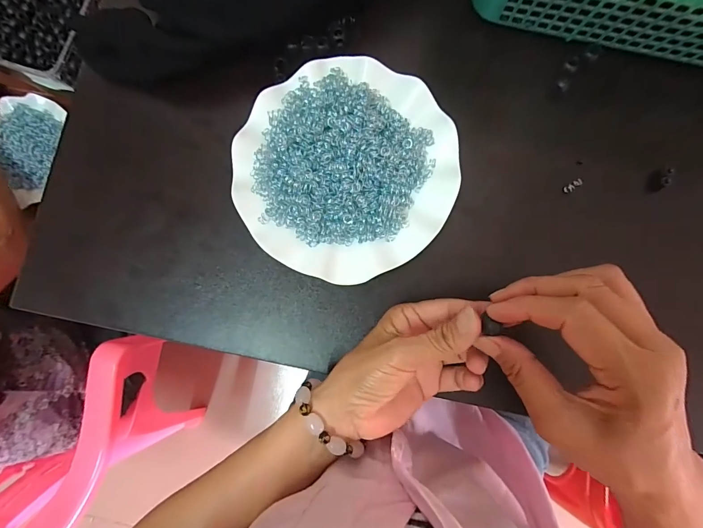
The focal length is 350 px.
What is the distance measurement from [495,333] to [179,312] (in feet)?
0.859

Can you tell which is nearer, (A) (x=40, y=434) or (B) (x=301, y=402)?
(B) (x=301, y=402)

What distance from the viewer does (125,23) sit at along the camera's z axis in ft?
0.978

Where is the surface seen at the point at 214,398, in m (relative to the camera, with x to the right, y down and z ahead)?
(-0.389, 0.382, 0.993)

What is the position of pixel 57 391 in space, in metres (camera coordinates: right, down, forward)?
(-0.471, 0.204, 0.560)

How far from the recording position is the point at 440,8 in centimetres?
34.8

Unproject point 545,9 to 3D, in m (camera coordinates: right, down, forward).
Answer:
(0.154, -0.202, 0.277)

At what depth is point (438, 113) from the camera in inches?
11.41

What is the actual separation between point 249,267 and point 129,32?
22.6 centimetres

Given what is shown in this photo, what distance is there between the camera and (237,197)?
291mm

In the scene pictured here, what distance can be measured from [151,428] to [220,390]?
8.21 inches

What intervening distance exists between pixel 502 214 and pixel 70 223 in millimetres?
388

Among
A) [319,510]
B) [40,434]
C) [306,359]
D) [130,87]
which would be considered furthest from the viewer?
[40,434]

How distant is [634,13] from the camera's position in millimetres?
256

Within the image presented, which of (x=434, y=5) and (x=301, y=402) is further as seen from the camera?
(x=434, y=5)

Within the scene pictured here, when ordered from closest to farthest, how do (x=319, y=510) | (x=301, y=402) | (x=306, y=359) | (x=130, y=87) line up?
1. (x=319, y=510)
2. (x=301, y=402)
3. (x=306, y=359)
4. (x=130, y=87)

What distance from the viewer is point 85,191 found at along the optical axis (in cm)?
32.7

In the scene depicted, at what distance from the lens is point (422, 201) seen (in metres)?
0.292

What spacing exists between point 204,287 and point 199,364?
79.6cm

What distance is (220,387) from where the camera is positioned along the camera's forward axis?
996 mm

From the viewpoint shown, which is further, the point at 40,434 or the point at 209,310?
the point at 40,434

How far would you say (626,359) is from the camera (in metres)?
0.162

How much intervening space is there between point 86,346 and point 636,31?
82.6 cm
